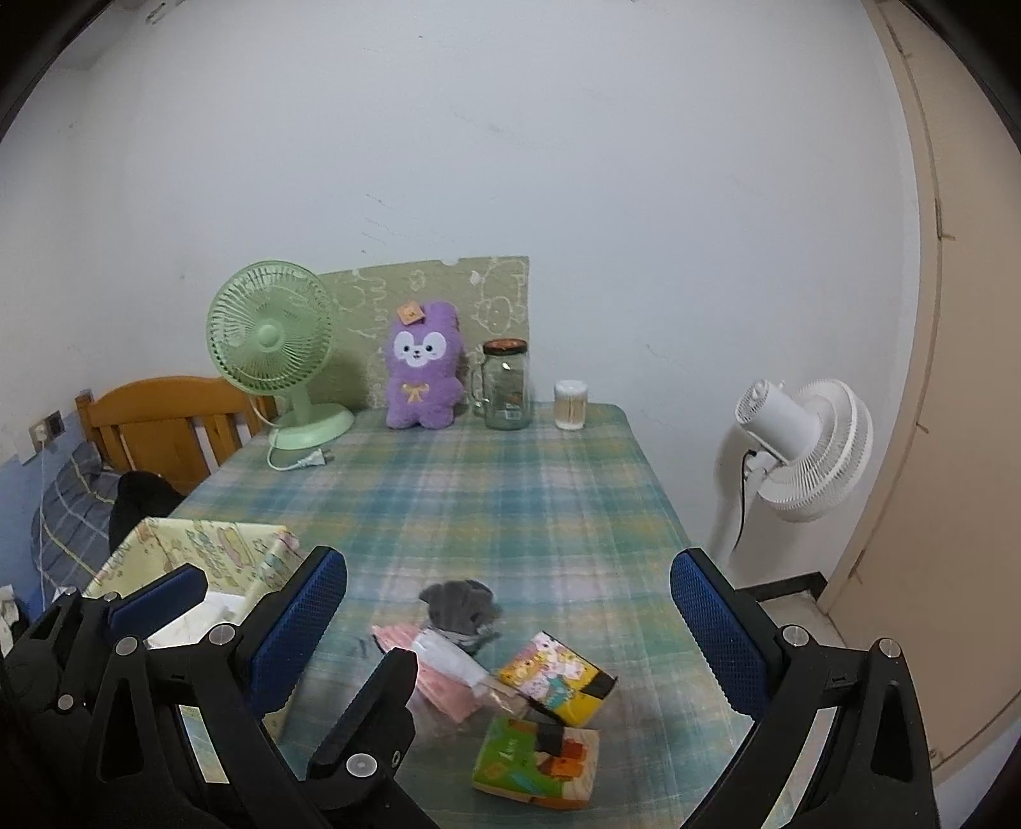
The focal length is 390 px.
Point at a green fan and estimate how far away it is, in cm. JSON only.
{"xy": [274, 358], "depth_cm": 51.5}
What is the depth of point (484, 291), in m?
0.671
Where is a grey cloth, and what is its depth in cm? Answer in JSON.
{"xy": [461, 602], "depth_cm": 27.0}
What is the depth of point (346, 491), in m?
0.500
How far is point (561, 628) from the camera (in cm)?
30.1
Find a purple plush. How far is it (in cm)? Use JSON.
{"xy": [424, 370], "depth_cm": 63.6}
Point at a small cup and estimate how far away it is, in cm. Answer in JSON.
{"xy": [569, 404], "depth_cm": 63.0}
